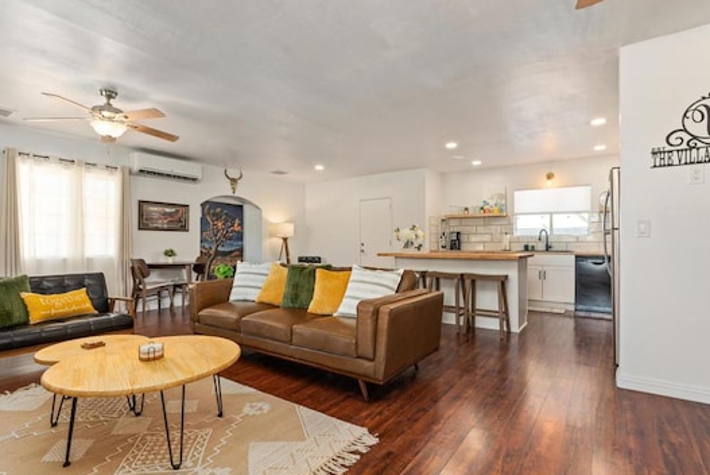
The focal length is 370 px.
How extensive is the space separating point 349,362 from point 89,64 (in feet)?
10.00

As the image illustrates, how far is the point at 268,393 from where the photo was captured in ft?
8.49

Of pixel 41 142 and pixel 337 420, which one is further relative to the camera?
pixel 41 142

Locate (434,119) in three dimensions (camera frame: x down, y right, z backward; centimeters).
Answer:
(-135, 92, -436)

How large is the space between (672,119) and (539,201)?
13.6 feet

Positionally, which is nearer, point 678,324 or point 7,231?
point 678,324

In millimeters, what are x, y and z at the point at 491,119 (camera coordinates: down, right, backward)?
(-1342, 1560, -4347)

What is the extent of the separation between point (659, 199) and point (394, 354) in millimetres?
2178

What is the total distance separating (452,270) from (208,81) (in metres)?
3.46

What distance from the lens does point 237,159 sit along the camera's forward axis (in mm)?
6471

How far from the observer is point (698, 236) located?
254cm

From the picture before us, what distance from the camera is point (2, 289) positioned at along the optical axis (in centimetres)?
302

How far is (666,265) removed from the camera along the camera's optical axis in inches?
104

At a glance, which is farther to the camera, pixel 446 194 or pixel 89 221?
pixel 446 194

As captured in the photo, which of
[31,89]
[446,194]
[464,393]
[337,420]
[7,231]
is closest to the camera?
[337,420]

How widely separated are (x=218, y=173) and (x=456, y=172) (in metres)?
4.58

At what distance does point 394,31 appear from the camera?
8.43 ft

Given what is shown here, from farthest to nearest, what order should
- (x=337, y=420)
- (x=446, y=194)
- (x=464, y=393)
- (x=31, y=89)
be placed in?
(x=446, y=194) → (x=31, y=89) → (x=464, y=393) → (x=337, y=420)

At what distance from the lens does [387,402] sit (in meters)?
2.46

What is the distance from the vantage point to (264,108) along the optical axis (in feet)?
13.2

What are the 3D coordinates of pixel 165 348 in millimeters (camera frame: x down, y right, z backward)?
(678, -1153, -2207)

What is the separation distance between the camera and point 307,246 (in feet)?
29.0

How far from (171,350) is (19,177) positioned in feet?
13.5
